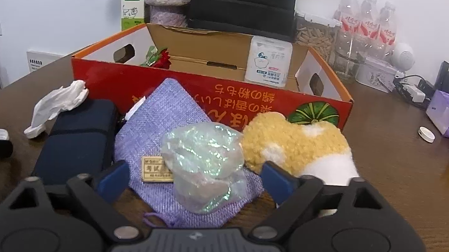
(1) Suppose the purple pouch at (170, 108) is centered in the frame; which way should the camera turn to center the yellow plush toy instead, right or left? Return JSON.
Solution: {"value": "right"}
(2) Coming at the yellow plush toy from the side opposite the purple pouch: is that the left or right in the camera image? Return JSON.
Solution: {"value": "right"}
